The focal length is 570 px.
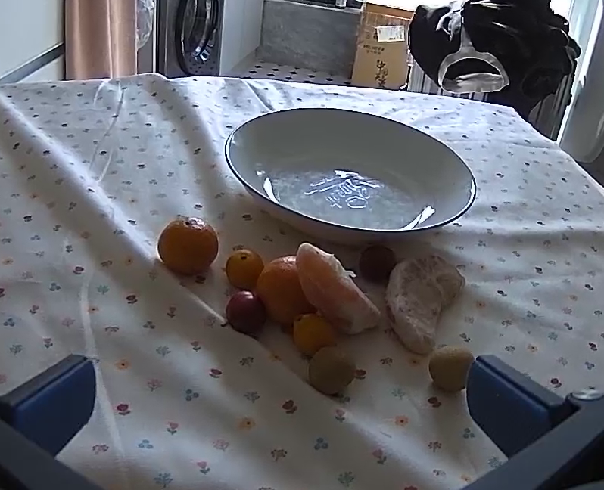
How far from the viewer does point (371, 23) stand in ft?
8.264

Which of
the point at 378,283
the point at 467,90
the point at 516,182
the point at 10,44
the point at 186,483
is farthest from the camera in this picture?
the point at 467,90

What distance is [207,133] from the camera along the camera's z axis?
526 millimetres

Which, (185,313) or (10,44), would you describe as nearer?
(185,313)

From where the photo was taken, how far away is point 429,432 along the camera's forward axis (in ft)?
0.956

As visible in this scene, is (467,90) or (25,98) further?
(467,90)

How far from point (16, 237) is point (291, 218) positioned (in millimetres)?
202

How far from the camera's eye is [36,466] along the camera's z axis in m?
0.068

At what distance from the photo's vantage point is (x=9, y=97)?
0.575 metres

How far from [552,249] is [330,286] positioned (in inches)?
9.64

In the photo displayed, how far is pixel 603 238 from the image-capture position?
0.472 m

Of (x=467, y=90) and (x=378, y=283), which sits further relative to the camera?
(x=467, y=90)

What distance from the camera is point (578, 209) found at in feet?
1.696

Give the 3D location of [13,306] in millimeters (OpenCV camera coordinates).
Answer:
(-181, 40, 320)

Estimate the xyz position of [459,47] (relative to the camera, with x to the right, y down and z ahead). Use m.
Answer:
(0.402, -0.497, 1.323)

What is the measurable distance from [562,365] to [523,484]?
0.312 meters

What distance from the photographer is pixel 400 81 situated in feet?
8.443

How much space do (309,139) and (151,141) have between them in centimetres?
15.2

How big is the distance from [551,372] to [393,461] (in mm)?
138

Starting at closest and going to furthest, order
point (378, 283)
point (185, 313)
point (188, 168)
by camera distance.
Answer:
point (185, 313), point (378, 283), point (188, 168)

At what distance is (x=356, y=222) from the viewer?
0.439 meters

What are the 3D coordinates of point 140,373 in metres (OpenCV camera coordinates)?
(-0.089, 0.072, 0.298)

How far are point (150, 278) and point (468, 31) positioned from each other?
122.9cm
